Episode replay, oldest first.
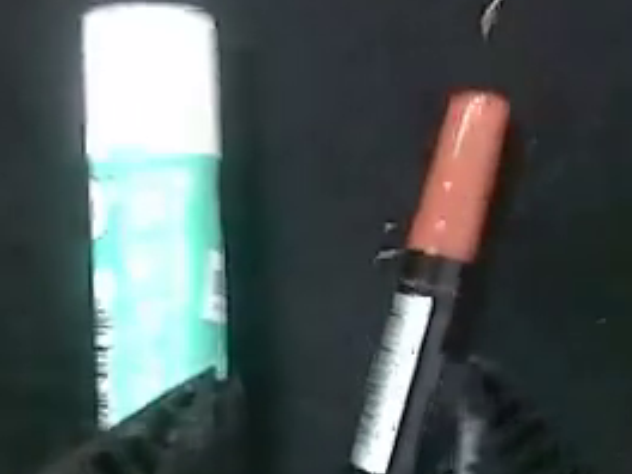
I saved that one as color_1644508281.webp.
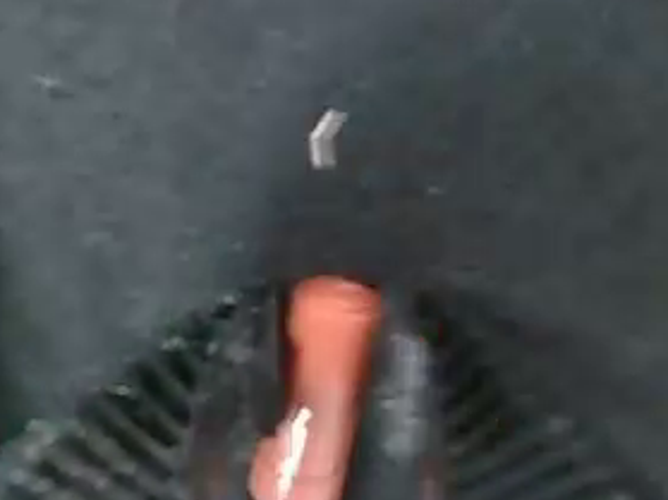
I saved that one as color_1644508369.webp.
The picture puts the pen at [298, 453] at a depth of 127 mm.
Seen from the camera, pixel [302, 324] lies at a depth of 126 mm.
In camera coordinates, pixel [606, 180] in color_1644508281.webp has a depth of 177 mm.
